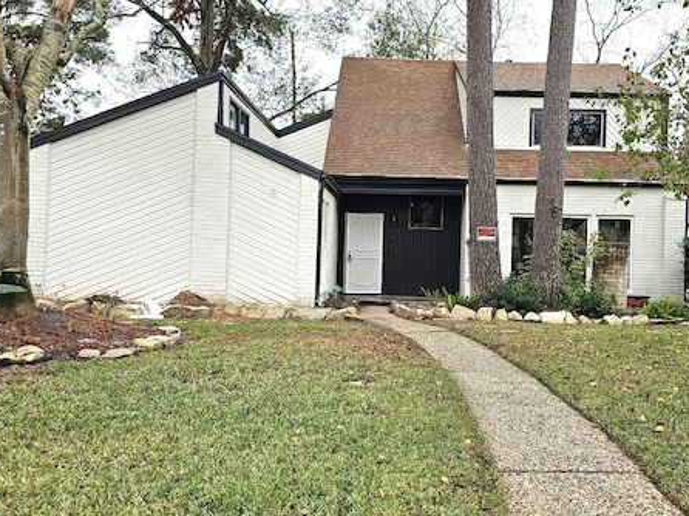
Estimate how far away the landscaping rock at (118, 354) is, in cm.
653.1
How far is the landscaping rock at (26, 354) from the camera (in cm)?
610.9
